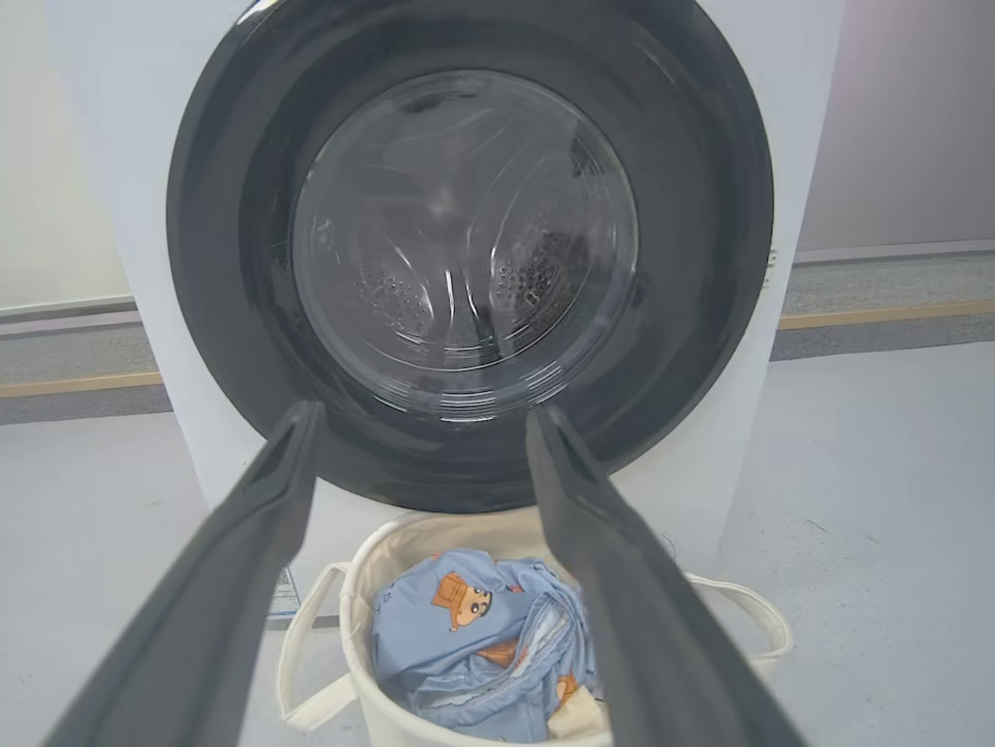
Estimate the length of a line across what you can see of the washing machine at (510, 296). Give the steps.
Physical span ≈ 59.0 cm
Opposite edges: (135, 296), (782, 296)
Span in pixels = 782 − 135 = 647 px
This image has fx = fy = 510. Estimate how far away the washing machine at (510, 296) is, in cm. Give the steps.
Depth = focal length × physical span ÷ span in pixels = 510 × 59.0 ÷ 647 = 46.5 cm
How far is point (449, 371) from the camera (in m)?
0.52
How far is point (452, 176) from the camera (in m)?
0.44
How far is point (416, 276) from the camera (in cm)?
48.1
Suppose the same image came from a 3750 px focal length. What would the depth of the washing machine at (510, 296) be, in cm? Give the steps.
Depth = focal length × physical span ÷ span in pixels = 3750 × 59.0 ÷ 647 = 342.0 cm
